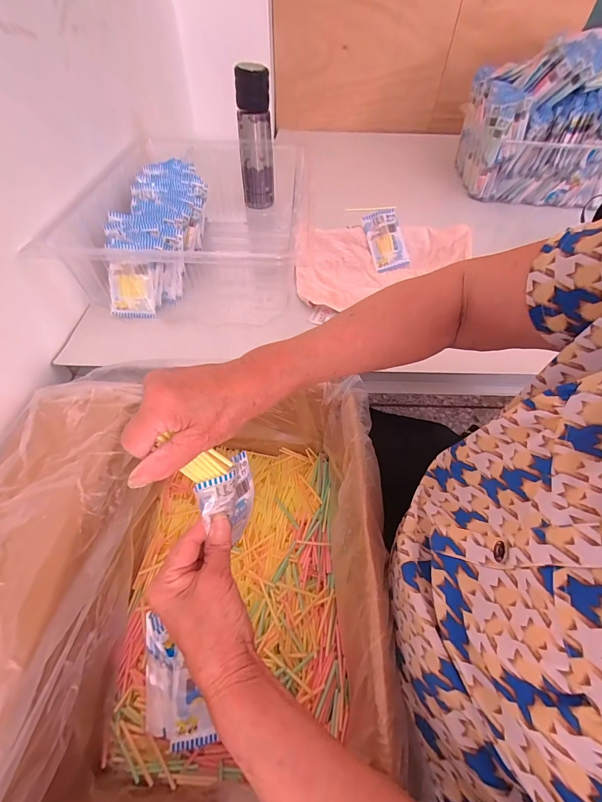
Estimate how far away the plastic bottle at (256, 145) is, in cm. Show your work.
Edge pixels: (250, 62), (257, 210)
Actual size ≈ 31.0 cm
Size in pixels = √((257 − 250)² + (210 − 62)²) = 148 px
Focal length ≈ 340 px
Depth = focal length × actual size ÷ size in pixels = 340 × 31.0 ÷ 148 = 71.2 cm
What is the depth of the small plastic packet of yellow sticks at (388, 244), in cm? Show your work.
Edge pixels: (376, 210), (394, 270)
Actual size ≈ 11.5 cm
Size in pixels = √((394 − 376)² + (270 − 210)²) = 63 px
Depth = focal length × actual size ÷ size in pixels = 340 × 11.5 ÷ 63 = 62.1 cm
